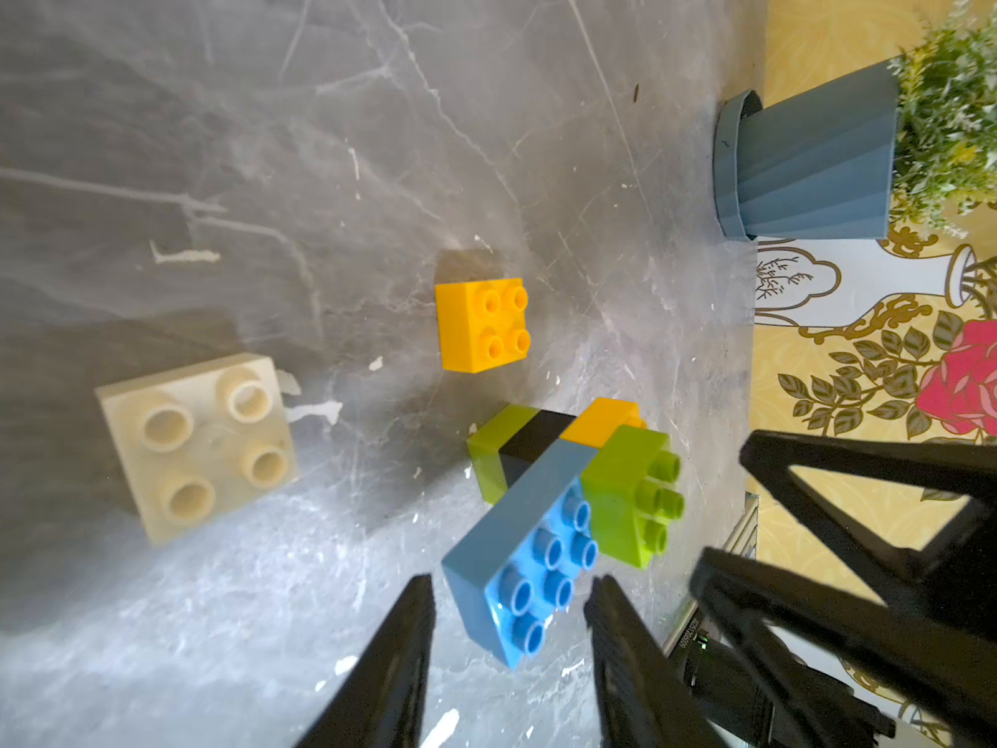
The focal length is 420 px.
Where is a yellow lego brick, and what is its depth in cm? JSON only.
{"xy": [480, 310], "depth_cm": 15.1}
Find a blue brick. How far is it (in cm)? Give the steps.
Pixel: (517, 562)
Endpoints: (494, 506), (573, 581)
Apparent size = √((573 - 494)² + (581 - 506)²) = 109 px
Actual size ≈ 3.3 cm
Depth = focal length · actual size / apparent size = 420 · 3.3 / 109 = 12.7 cm
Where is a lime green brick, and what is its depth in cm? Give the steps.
Pixel: (629, 476)
Endpoints: (588, 501), (677, 492)
Apparent size = √((677 - 588)² + (501 - 492)²) = 89 px
Actual size ≈ 3.0 cm
Depth = focal length · actual size / apparent size = 420 · 3.0 / 89 = 14.2 cm
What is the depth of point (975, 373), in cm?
48.2
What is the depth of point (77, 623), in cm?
9.4
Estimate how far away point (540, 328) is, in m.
0.213
